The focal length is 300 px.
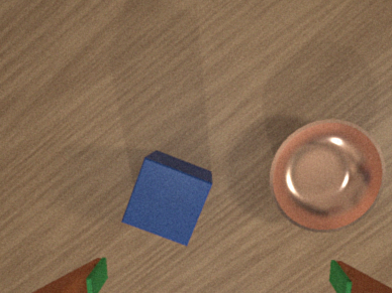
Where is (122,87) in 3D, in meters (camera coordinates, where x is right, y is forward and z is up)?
(-0.066, 0.283, 0.053)

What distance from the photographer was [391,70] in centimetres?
27.3

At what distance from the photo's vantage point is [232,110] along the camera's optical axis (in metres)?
0.282

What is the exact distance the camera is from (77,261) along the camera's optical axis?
301 mm

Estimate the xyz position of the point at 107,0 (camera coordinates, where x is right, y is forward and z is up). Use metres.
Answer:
(-0.076, 0.277, 0.126)

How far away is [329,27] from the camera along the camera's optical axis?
0.893 ft

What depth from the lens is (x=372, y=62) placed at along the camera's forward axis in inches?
10.76

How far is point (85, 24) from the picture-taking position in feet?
0.917

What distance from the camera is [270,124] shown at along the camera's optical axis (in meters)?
0.281

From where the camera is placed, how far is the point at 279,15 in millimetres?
273

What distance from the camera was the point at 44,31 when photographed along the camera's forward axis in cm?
28.1
